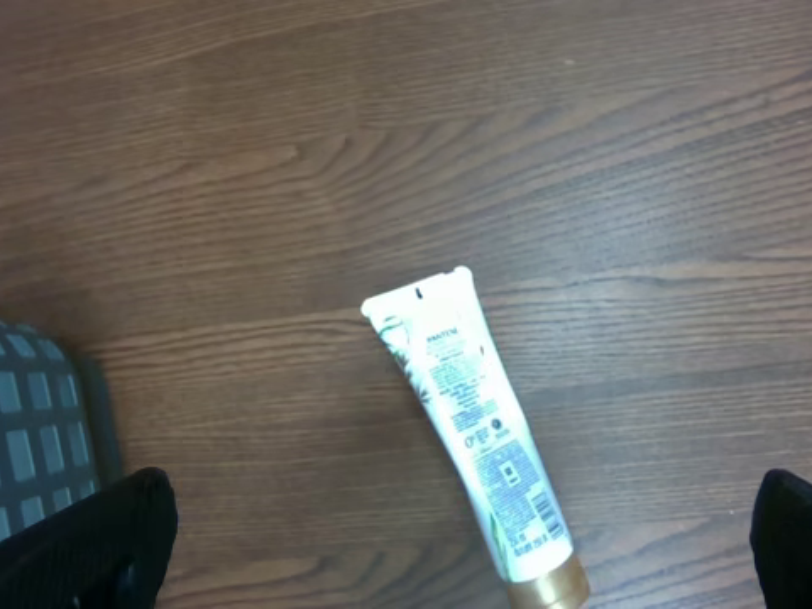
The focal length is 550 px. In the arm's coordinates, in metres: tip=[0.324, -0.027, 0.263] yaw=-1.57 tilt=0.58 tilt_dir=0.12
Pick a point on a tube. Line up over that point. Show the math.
Tube: pixel (428, 322)
Where the gripper would land: (486, 408)
Gap right in the image ~ -0.036 m
Gap up in the image ~ 0.053 m
Image right, in the arm's axes = (cos(yaw), sin(yaw)) = (cos(-1.57), sin(-1.57)) = (0.001, -1.000)
Image up, in the arm's axes = (-sin(yaw), cos(yaw)) = (1.000, 0.001)
Move = gap right * image right + gap up * image up = -0.036 * (0.001, -1.000) + 0.053 * (1.000, 0.001) = (0.053, 0.036) m
New position = tip + move = (0.324, -0.027) + (0.053, 0.036) = (0.377, 0.009) m
Distance to move = sqrt(0.053**2 + 0.036**2) = 0.064 m
Lined up before the move (within 0.02 m)? 0.064 >= 0.02, so no
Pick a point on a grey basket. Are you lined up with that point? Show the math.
Grey basket: pixel (16, 455)
Where the gripper would land: (486, 408)
Gap right in the image ~ -0.242 m
Gap up in the image ~ -0.023 m
Image right, in the arm's axes = (cos(yaw), sin(yaw)) = (cos(-1.57), sin(-1.57)) = (0.001, -1.000)
Image up, in the arm's axes = (-sin(yaw), cos(yaw)) = (1.000, 0.001)
Move = gap right * image right + gap up * image up = -0.242 * (0.001, -1.000) + (-0.023) * (1.000, 0.001) = (-0.023, 0.242) m
New position = tip + move = (0.324, -0.027) + (-0.023, 0.242) = (0.301, 0.215) m
Distance to move = sqrt((-0.023)**2 + 0.242**2) = 0.243 m
Lined up (within 0.02 m)? 0.243 >= 0.02, so no
